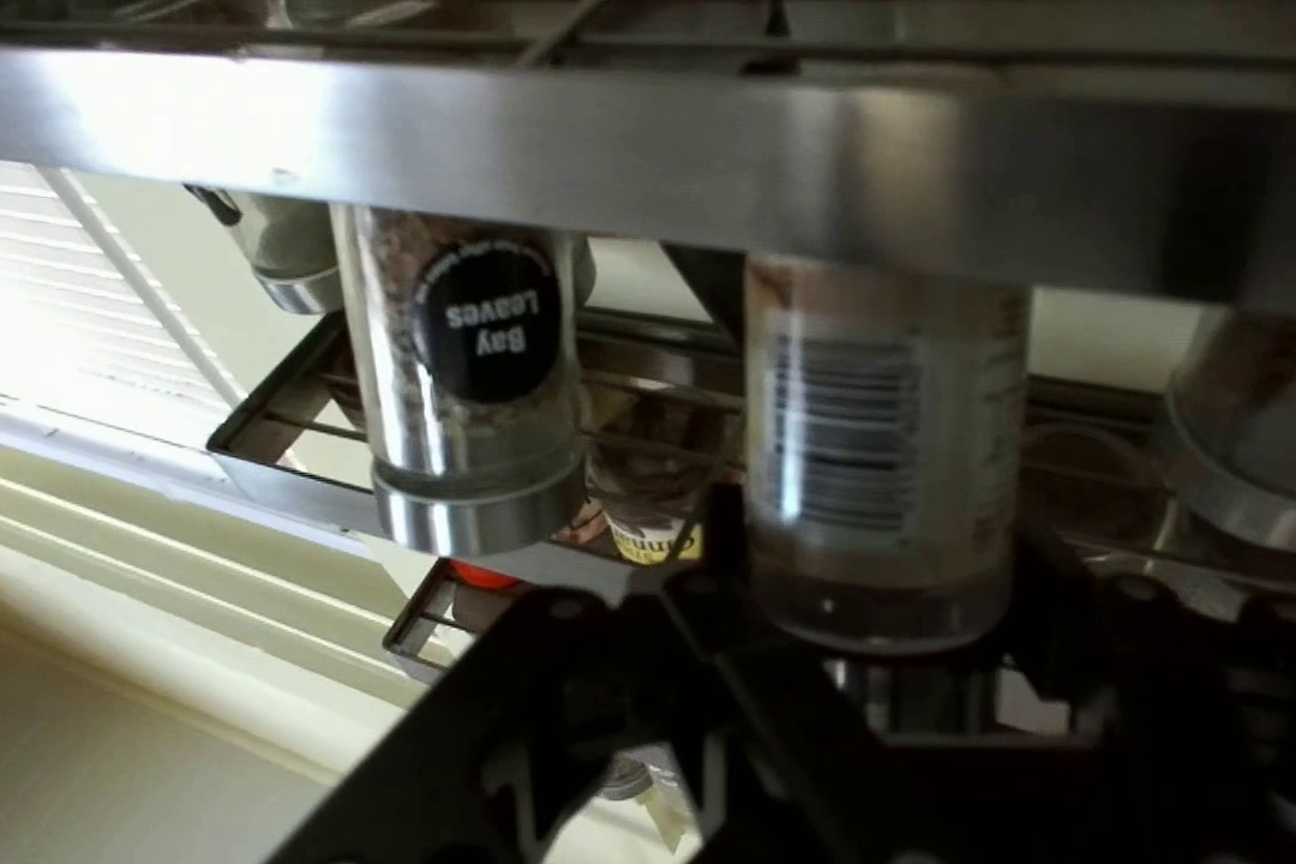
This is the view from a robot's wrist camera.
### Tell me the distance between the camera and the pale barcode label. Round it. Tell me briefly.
Maybe 5 inches.

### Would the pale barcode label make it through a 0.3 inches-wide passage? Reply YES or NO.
NO

